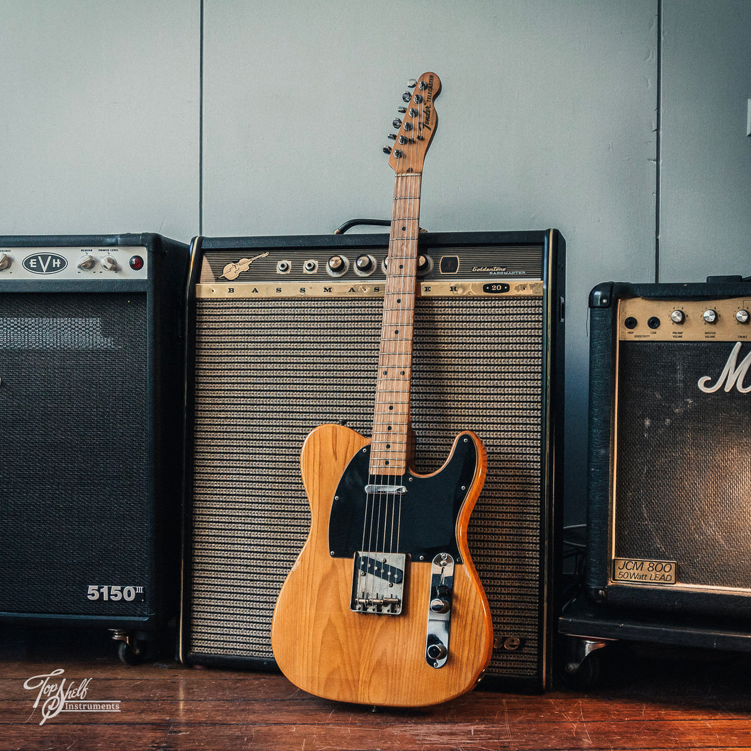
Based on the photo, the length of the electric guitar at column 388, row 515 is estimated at 0.9 metres.
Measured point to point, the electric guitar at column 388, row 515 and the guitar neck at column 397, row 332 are 0.3 metres apart.
